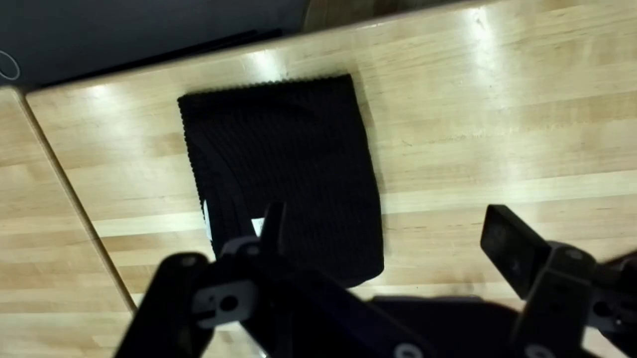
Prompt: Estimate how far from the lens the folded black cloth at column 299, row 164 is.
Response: The folded black cloth at column 299, row 164 sits about 380 millimetres away.

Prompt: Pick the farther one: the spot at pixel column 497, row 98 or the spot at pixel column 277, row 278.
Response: That would be the spot at pixel column 497, row 98.

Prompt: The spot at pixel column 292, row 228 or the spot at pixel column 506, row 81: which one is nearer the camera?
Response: I'd say the spot at pixel column 506, row 81.

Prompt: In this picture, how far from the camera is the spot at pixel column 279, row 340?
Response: 99 millimetres from the camera.

